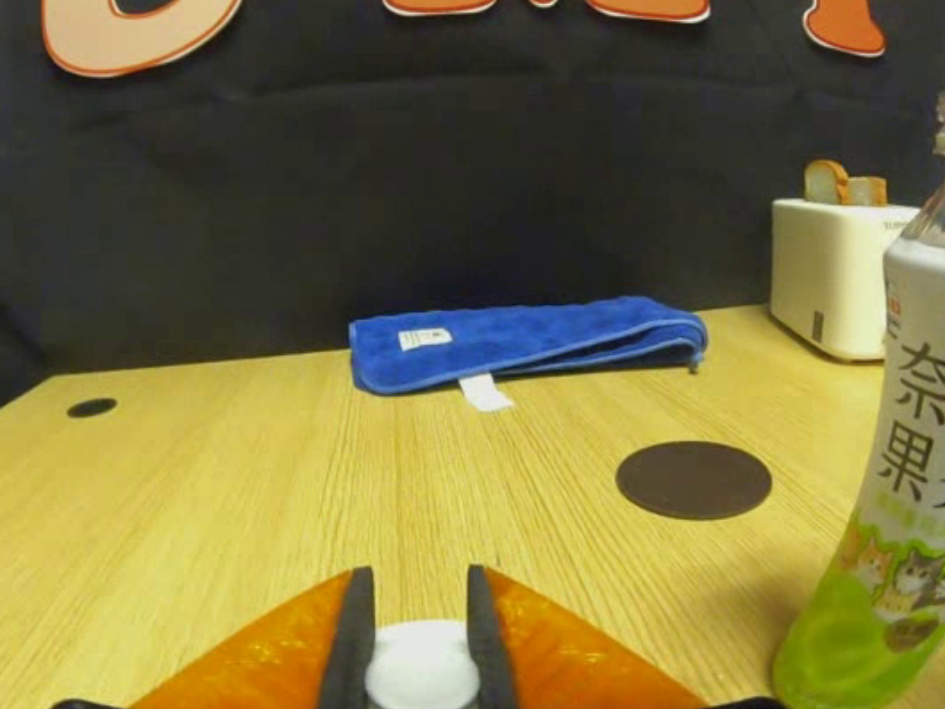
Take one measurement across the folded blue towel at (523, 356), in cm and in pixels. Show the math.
True span ≈ 33.5 cm
Edges: (353, 369), (707, 342)
Span in pixels = sqrt((707 - 353)^2 + (369 - 342)^2) = 355 px
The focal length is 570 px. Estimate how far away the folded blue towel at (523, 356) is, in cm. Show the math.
Distance from the camera = focal length * true span / span in pixels = 570 * 33.5 / 355 = 53.8 cm
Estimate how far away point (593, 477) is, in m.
0.325
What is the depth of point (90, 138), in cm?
51.8
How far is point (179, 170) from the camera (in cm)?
55.1
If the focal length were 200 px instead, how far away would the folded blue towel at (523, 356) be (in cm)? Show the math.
Distance from the camera = focal length * true span / span in pixels = 200 * 33.5 / 355 = 18.9 cm
